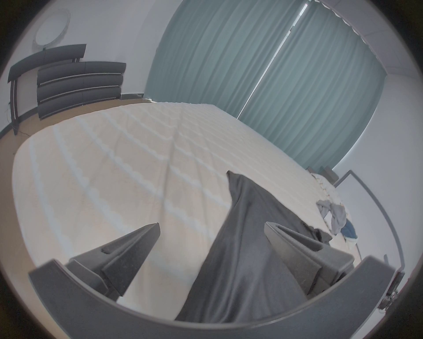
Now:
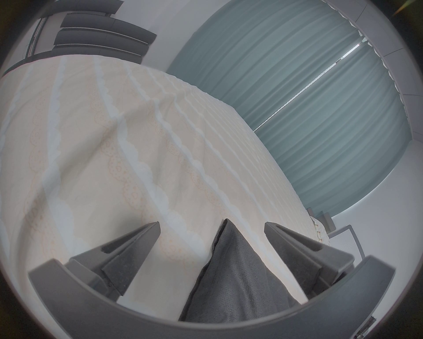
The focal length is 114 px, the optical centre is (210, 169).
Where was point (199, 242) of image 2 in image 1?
[217, 171]
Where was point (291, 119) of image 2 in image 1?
[265, 96]
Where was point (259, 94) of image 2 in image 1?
[231, 84]
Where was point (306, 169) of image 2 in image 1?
[293, 134]
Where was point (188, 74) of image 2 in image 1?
[166, 87]
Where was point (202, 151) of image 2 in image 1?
[206, 143]
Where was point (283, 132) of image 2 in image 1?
[262, 109]
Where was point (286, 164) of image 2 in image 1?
[274, 135]
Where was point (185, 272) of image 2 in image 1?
[215, 178]
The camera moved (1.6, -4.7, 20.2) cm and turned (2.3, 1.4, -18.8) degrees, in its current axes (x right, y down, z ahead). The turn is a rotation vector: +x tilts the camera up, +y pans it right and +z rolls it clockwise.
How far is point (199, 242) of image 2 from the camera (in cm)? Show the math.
Match in image 1: (217, 171)
Lens distortion: too large to triangulate
Estimated depth ≈ 9.5 cm
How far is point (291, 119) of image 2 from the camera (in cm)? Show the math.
Match in image 1: (265, 96)
Lens distortion: too large to triangulate
Estimated depth ≈ 99.5 cm
